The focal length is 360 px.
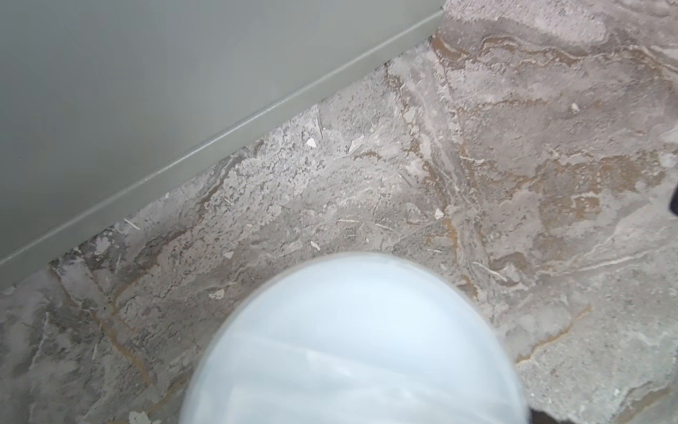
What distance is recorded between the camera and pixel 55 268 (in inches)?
7.05

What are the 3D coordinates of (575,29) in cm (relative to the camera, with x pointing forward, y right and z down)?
(28.4, 19.2, -13.8)

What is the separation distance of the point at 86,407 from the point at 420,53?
263 mm

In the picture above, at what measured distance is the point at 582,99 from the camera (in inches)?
10.32

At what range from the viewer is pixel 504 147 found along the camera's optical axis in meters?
0.238

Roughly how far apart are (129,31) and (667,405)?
0.316 meters

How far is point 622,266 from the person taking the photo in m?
0.224

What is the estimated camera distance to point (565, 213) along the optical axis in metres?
0.229

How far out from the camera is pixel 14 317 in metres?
0.170

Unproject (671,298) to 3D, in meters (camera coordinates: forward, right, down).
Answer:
(0.222, 0.220, 0.053)

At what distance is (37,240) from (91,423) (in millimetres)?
78

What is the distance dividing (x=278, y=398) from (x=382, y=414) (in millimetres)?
22

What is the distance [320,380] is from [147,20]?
111 millimetres

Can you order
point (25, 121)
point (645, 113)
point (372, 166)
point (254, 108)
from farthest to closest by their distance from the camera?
point (645, 113), point (372, 166), point (254, 108), point (25, 121)

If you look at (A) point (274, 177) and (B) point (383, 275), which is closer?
(B) point (383, 275)

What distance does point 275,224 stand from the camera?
0.654 feet

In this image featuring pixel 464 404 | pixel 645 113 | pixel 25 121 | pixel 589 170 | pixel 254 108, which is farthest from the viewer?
pixel 645 113

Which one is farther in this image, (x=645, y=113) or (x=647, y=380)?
(x=645, y=113)

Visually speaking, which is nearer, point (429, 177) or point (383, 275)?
point (383, 275)

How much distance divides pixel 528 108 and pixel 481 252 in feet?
0.366

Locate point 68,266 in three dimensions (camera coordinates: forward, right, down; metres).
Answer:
(0.180, -0.129, 0.025)

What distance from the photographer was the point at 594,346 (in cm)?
20.4

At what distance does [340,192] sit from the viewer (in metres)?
0.210
